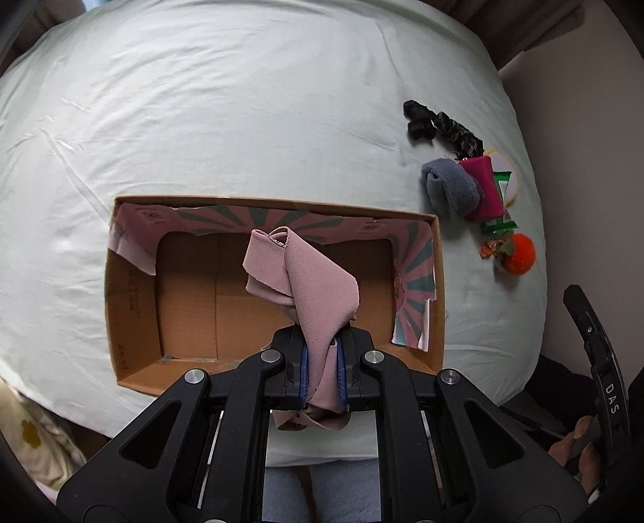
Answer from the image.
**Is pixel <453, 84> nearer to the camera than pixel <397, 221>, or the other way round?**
pixel <397, 221>

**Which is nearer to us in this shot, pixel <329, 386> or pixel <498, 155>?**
pixel <329, 386>

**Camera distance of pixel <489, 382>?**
33.6 cm

